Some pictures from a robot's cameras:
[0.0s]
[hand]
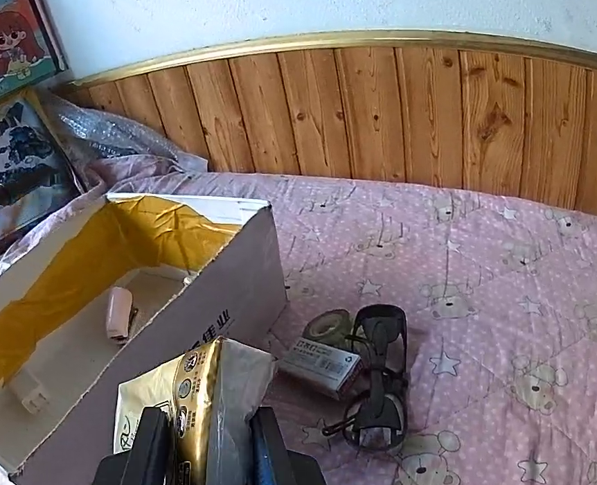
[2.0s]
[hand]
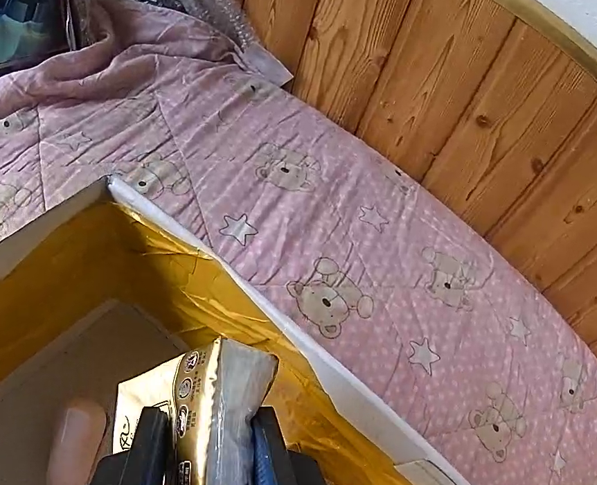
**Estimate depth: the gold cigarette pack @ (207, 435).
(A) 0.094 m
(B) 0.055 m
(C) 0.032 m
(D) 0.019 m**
(A) 0.094 m

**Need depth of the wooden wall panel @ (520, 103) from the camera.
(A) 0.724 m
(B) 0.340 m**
(B) 0.340 m

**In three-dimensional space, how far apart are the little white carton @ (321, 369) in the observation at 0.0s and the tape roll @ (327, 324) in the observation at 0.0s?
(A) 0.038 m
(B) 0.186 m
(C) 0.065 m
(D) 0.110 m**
(C) 0.065 m

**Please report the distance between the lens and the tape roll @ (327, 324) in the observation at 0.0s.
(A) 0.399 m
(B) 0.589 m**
(A) 0.399 m

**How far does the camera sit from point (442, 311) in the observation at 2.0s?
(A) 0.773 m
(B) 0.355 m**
(B) 0.355 m

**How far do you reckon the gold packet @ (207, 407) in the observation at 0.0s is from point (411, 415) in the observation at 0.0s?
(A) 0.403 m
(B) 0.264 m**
(B) 0.264 m

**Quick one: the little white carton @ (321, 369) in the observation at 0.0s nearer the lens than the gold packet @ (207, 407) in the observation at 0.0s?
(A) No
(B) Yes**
(A) No

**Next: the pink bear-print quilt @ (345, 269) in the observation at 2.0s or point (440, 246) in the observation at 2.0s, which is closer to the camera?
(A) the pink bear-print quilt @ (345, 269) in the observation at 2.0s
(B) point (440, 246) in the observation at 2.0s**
(A) the pink bear-print quilt @ (345, 269) in the observation at 2.0s

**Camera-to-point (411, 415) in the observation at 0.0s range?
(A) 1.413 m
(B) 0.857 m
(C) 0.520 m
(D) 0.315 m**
(D) 0.315 m

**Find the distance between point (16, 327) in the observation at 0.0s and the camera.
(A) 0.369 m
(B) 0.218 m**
(A) 0.369 m

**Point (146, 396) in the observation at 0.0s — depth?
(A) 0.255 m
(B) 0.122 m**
(B) 0.122 m

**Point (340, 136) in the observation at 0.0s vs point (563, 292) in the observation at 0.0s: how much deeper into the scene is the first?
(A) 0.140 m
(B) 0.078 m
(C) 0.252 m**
(C) 0.252 m

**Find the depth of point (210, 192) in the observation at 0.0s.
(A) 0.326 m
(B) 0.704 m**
(B) 0.704 m

